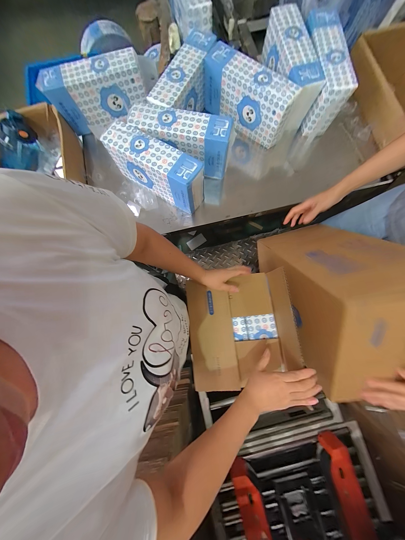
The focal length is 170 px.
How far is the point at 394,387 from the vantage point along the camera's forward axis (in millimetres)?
391

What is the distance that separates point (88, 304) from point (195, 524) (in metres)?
0.373

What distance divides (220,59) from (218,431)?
1042 mm

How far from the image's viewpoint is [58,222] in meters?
0.179

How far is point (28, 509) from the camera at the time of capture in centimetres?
13.1

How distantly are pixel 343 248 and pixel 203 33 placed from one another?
2.817 ft

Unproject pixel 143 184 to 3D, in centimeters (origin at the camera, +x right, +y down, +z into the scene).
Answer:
(-21.1, -30.8, 61.2)

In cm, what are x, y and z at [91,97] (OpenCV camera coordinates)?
(-37.5, -58.2, 57.6)

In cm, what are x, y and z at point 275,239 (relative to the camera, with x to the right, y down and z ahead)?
(28.7, -12.2, 67.3)

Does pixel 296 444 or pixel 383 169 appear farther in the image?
pixel 296 444

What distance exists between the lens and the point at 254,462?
72.7 centimetres

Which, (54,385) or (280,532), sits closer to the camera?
(54,385)

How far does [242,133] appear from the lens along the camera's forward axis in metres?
0.692

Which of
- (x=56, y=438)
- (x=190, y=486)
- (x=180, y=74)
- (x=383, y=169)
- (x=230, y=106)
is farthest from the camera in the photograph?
(x=230, y=106)

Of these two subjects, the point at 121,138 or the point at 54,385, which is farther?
the point at 121,138

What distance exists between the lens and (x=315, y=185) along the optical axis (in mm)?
814

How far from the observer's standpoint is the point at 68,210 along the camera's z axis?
0.191 m

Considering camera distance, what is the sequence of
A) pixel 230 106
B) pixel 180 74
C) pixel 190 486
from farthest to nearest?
1. pixel 230 106
2. pixel 180 74
3. pixel 190 486

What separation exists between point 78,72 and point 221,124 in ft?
1.550

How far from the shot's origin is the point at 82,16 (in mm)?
1409

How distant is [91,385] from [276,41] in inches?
44.20

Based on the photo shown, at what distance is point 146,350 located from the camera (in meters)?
0.231

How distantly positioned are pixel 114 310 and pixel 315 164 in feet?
3.251
